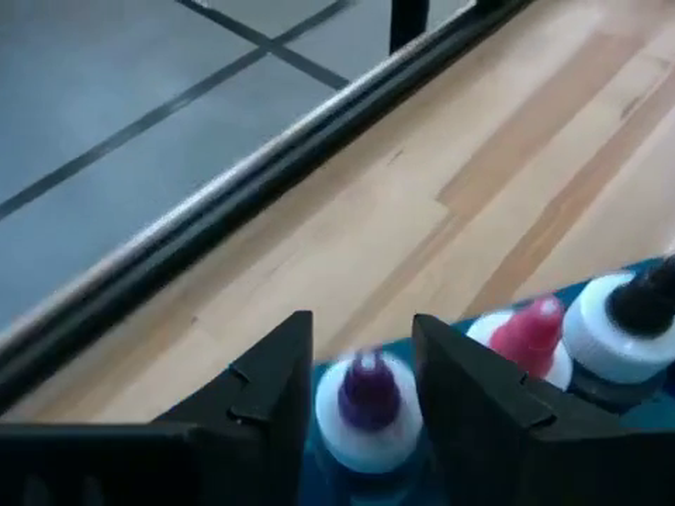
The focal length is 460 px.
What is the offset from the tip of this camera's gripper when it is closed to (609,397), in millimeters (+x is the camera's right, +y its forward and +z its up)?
(71, 22, -21)

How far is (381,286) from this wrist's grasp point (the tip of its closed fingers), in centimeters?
14.7

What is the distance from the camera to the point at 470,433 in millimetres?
77

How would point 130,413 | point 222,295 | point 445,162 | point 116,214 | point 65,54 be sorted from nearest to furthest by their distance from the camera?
point 130,413, point 222,295, point 445,162, point 116,214, point 65,54

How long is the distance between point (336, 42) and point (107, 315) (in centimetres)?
204.9

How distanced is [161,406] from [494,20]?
15.44 inches

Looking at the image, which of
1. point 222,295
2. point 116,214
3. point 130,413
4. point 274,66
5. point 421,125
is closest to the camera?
point 130,413

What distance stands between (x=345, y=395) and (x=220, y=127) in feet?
5.77

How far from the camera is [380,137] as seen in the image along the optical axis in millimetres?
330

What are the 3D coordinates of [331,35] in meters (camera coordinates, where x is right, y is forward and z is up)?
(-0.030, 2.077, 0.990)

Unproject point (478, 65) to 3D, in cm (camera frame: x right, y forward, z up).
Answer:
(11.6, 37.6, 15.4)

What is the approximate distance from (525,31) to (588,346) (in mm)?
366

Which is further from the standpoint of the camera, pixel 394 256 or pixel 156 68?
pixel 156 68

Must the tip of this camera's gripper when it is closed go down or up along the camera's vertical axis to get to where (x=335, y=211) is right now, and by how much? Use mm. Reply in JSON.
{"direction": "up", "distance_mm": 47}

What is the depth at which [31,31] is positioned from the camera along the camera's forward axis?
7.335 feet

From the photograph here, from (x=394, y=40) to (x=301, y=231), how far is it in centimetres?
24.5

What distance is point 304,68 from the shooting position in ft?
6.34

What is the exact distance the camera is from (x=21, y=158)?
168.0cm

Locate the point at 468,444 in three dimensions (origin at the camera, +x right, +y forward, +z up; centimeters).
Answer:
(2.2, 7.8, -3.3)

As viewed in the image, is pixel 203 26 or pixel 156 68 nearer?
pixel 156 68

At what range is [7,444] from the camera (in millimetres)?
33

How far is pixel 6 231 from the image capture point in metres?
1.47

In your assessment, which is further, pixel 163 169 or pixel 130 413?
pixel 163 169

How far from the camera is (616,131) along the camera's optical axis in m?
0.32

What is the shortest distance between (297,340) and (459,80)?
335 millimetres

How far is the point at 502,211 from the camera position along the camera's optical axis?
283mm

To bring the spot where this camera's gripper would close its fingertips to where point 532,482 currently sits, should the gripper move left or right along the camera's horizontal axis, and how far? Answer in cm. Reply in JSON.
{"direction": "right", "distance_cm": 1.8}
